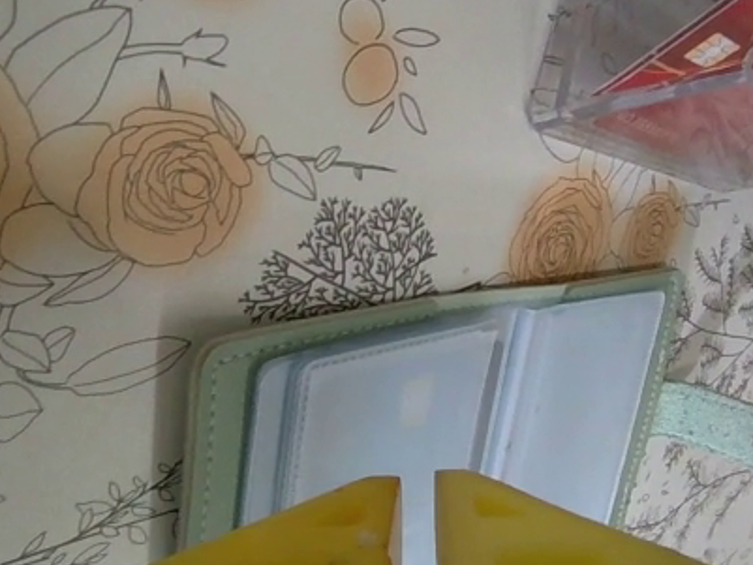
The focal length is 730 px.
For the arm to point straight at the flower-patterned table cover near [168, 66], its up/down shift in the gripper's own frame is 47 mm up.
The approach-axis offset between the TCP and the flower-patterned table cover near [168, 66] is 43 mm.
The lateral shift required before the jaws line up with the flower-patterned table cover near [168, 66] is 39 mm to the left.
